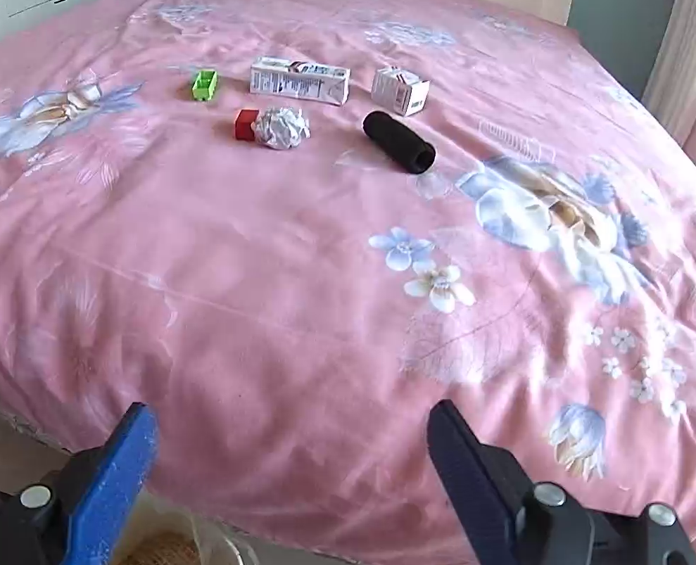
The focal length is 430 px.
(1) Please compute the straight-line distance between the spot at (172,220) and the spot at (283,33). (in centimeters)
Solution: In the real scene, the spot at (172,220) and the spot at (283,33) are separated by 60.5 cm, point to point.
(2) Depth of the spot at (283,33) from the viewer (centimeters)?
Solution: In camera coordinates, the spot at (283,33) has a depth of 73.2 cm.
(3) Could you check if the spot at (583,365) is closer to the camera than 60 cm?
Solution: Yes.
